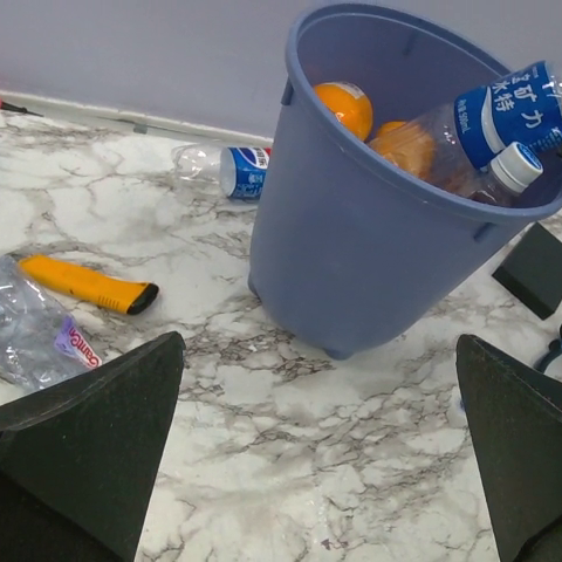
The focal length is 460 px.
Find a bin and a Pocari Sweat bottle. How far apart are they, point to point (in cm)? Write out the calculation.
Bin: at (361, 245), depth ≈ 33.2 cm
Pocari Sweat bottle: at (537, 105), depth ≈ 31.2 cm
Gap across the image ≈ 15.3 cm
Depth gap = 33.2 - 31.2 = 2.0 cm
Straight-line distance = √(gap across the image² + depth gap²) = √(15.3² + 2.0²) = 15.4 cm
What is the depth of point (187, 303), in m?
0.480
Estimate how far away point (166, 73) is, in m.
0.580
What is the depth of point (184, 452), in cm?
40.0
